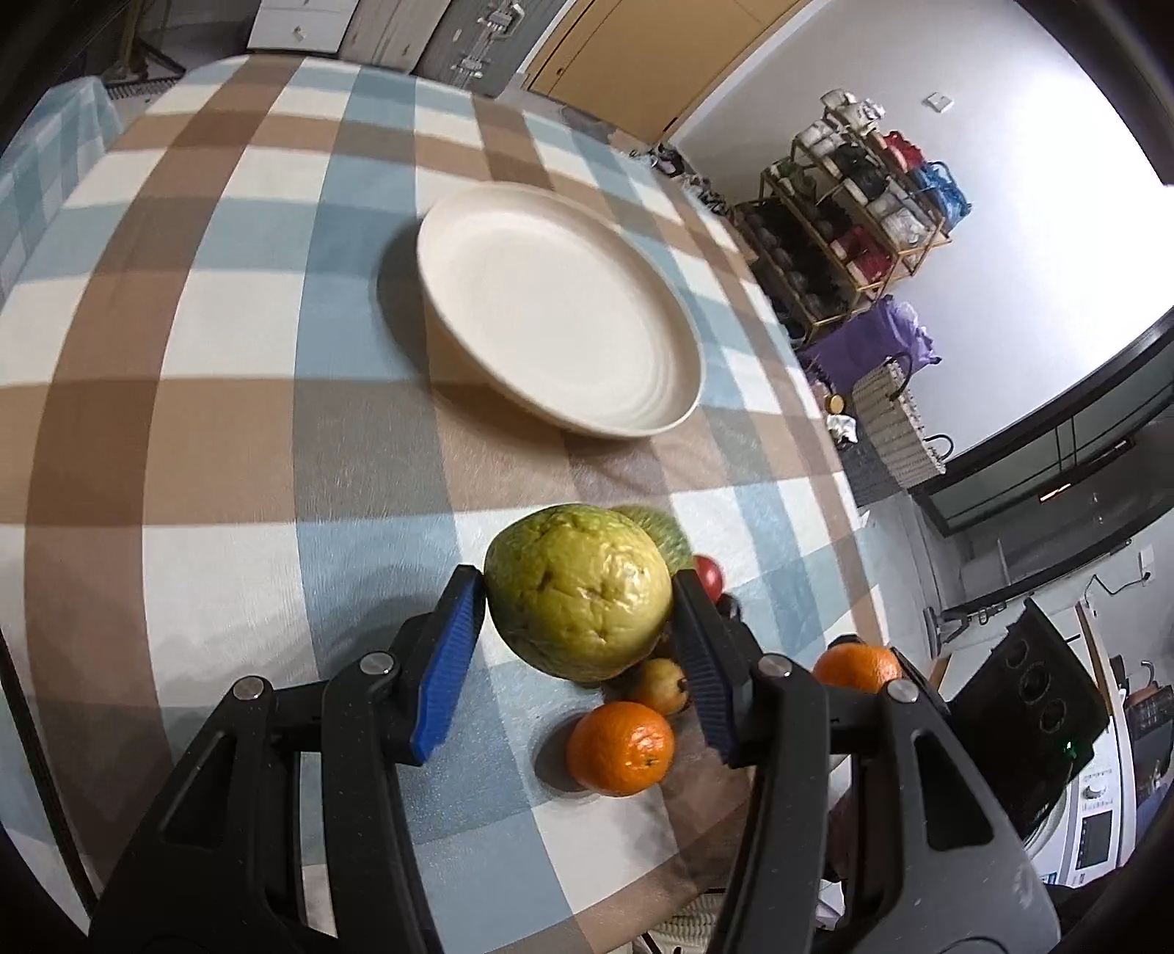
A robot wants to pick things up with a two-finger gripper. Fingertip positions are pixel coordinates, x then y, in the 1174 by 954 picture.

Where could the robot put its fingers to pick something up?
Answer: [[586, 666], [633, 807]]

